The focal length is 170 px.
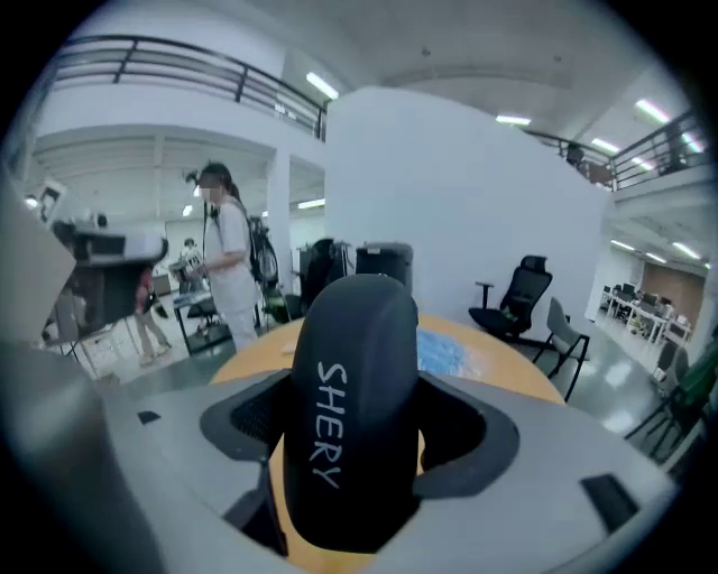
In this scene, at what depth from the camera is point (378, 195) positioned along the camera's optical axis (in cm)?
201.1

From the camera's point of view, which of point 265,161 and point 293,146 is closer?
point 293,146

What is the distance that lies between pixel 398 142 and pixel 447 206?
1.025 metres

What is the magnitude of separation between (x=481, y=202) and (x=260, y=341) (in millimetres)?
2266

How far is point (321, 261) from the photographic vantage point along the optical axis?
4.522 ft

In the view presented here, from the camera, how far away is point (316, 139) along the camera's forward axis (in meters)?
2.015

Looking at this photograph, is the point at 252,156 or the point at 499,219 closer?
the point at 499,219

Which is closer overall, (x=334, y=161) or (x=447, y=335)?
(x=447, y=335)

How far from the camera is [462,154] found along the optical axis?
143.1cm

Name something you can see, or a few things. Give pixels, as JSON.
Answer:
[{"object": "glasses case", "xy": [349, 415]}]

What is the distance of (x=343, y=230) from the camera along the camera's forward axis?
92.99 inches

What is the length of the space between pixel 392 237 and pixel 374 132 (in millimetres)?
1478

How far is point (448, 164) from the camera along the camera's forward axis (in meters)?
1.541

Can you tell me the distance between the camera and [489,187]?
1414 millimetres

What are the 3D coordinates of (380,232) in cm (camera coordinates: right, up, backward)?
(30.4, 72.9, -212.4)

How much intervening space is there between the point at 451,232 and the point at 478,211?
391 millimetres

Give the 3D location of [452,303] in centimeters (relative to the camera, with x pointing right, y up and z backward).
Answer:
(116.3, -17.9, -190.7)

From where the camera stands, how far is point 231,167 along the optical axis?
220.2 centimetres
